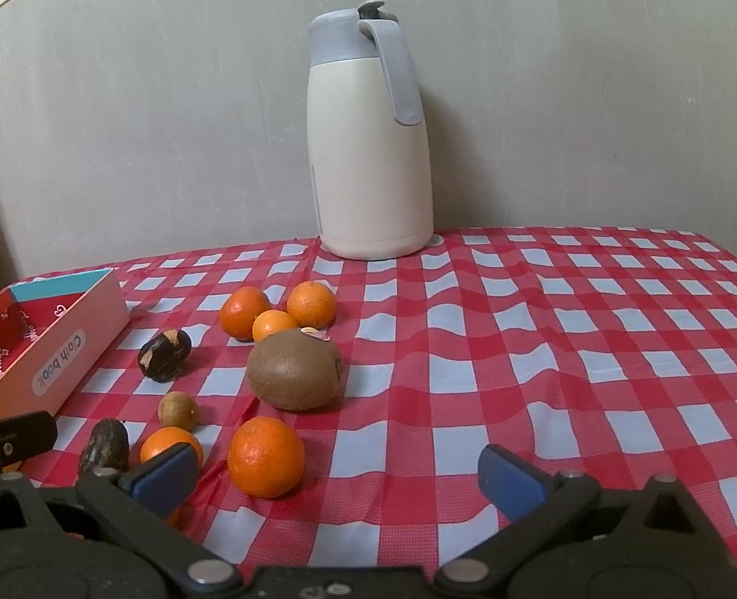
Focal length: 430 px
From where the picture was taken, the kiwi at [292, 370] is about 23.7 centimeters away.
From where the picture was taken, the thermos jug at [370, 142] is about 40.1 centimeters away.
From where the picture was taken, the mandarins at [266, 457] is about 18.2 centimeters away.
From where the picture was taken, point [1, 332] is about 34.4 centimeters away.
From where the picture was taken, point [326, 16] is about 36.1 centimeters away.
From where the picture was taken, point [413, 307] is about 35.6 centimeters away.
